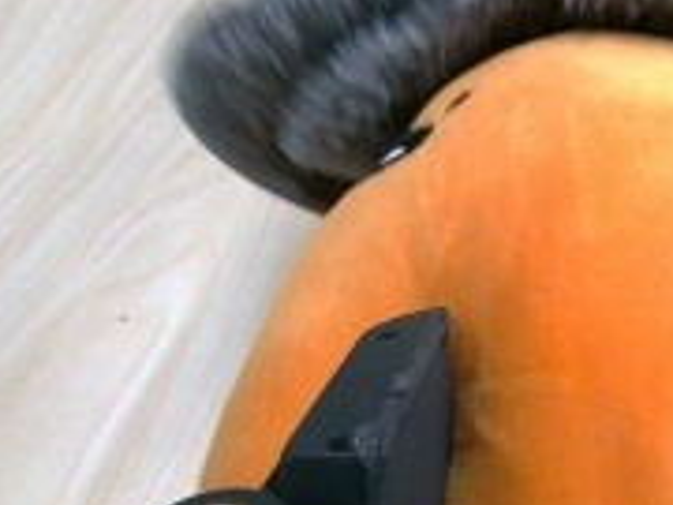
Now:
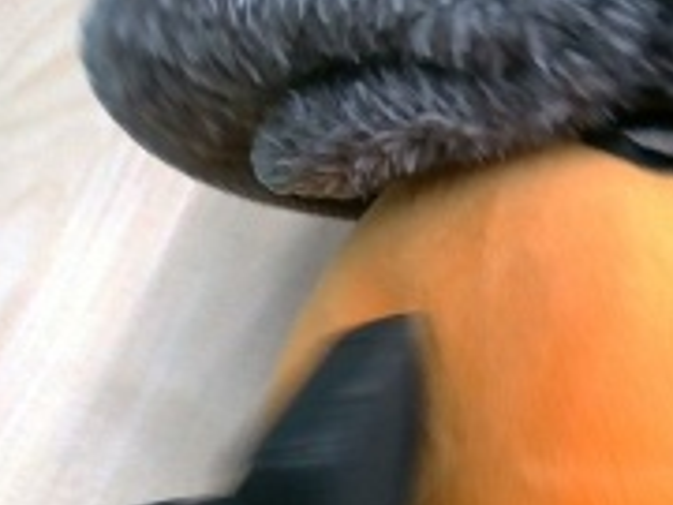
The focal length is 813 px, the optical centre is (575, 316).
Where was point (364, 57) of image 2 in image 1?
moved
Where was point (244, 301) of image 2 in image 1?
hidden
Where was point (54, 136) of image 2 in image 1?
[205, 202]
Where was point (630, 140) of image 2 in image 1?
moved
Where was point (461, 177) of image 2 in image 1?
moved
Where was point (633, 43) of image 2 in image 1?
moved
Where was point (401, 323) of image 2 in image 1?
moved
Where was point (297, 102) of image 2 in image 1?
moved
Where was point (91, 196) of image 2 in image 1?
[239, 250]
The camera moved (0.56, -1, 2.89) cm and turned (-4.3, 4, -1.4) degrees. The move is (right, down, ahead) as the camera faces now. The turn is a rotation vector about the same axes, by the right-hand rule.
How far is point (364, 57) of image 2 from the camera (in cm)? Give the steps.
Same point in image 1: it moved, so can't triangulate
Depth by eye ~ 10.3 cm
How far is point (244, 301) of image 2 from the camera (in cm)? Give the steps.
Same point in image 1: hidden, so can't triangulate
Depth by eye ~ 19.2 cm
